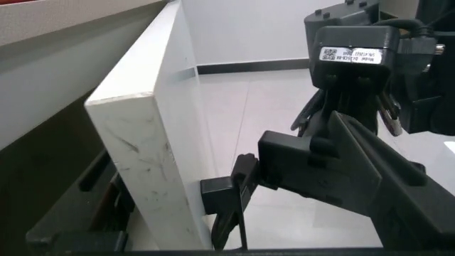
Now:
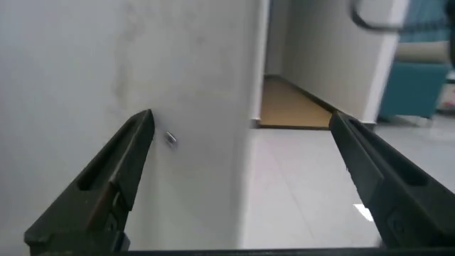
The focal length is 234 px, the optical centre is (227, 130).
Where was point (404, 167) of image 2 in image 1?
on the gripper
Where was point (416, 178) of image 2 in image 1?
on the gripper
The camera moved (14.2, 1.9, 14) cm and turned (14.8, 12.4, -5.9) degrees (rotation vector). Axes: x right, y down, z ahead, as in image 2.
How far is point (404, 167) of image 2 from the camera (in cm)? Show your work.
Match in image 1: it moves with the camera, so can't triangulate
Depth: about 8.3 cm
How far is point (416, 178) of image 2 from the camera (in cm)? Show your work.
Match in image 1: it moves with the camera, so can't triangulate
Depth: about 7.9 cm
